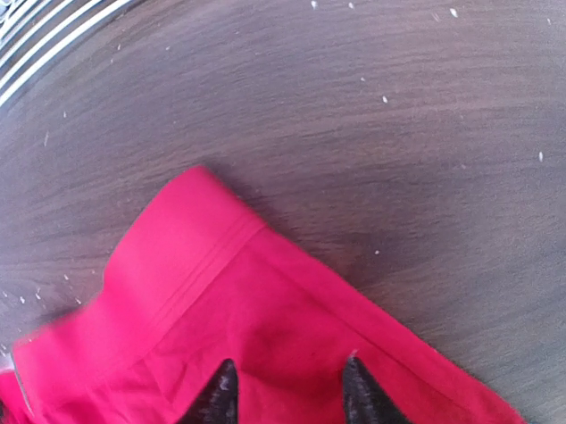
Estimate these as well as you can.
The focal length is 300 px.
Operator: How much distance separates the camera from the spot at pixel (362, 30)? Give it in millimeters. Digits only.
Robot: 106
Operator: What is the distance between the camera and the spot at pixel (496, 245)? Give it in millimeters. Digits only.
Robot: 87
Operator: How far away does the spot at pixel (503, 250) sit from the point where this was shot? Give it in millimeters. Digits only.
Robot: 87
